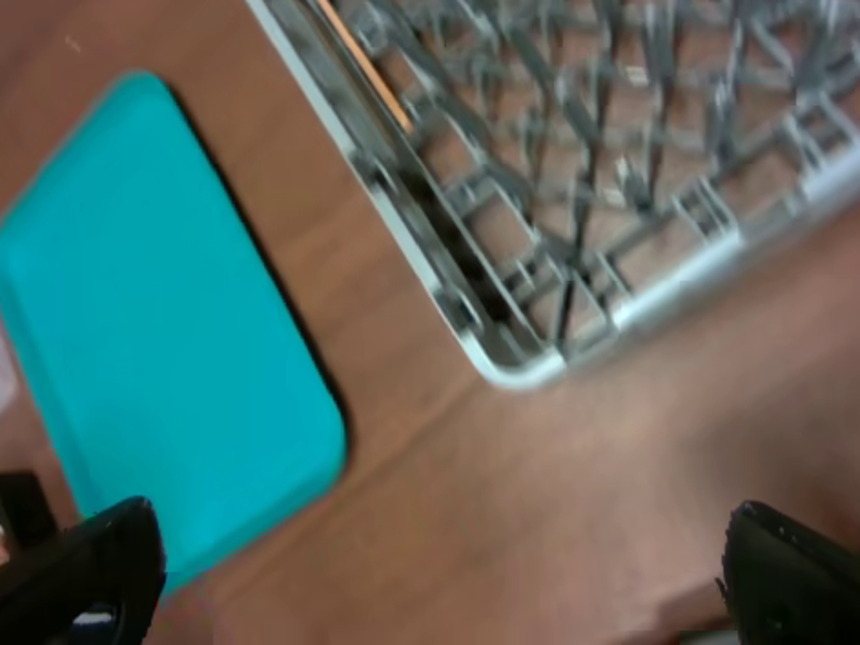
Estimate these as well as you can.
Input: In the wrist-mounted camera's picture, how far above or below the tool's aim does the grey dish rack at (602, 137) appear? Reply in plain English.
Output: A correction of 0.7 in up.
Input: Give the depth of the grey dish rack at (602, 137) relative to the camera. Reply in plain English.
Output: It's 14.5 in away.
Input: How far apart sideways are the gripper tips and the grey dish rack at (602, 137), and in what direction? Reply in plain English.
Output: Roughly 3.9 in right for the grey dish rack at (602, 137).
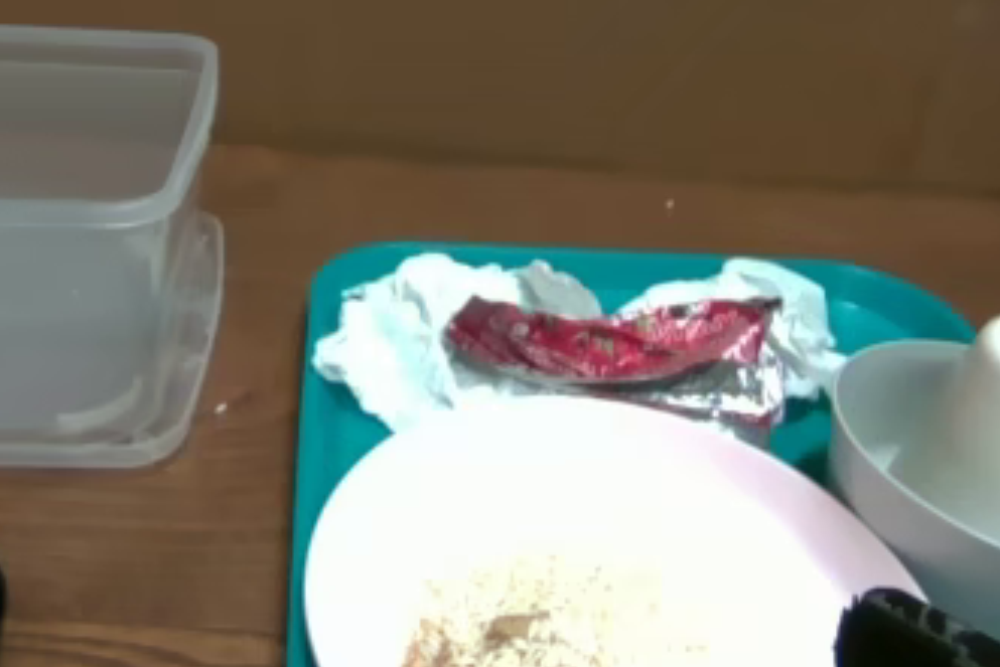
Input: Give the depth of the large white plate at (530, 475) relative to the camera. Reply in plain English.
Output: It's 13.1 in away.
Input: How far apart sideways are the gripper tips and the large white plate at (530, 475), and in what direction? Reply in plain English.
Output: Roughly 2.1 in right for the large white plate at (530, 475).
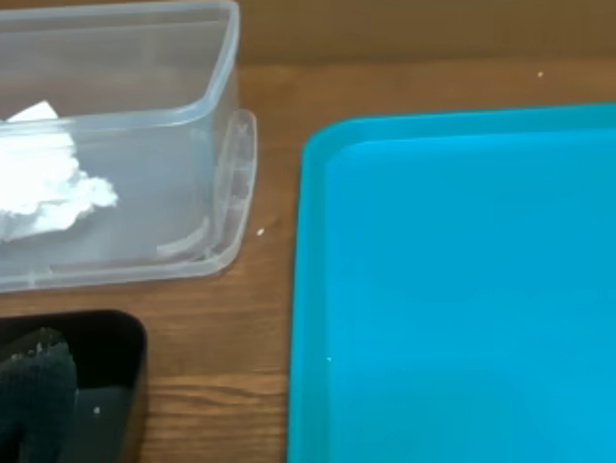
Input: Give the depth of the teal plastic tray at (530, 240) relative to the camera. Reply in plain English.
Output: It's 14.6 in away.
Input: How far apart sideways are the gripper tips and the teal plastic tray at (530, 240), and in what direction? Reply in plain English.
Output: Roughly 3.7 in right for the teal plastic tray at (530, 240).
